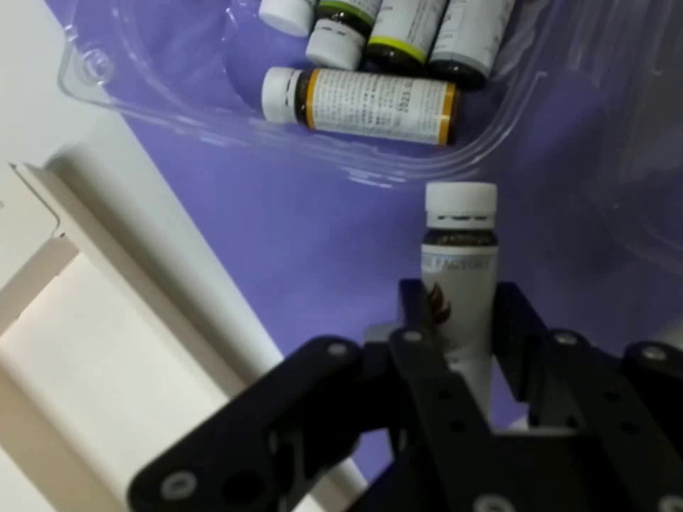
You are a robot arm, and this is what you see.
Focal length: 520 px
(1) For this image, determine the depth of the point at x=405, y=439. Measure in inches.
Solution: Around 4.1 inches.
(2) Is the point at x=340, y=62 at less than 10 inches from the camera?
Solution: Yes.
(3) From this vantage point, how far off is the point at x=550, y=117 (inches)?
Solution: Around 8.0 inches.
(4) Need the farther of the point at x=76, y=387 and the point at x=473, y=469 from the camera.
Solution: The point at x=76, y=387.
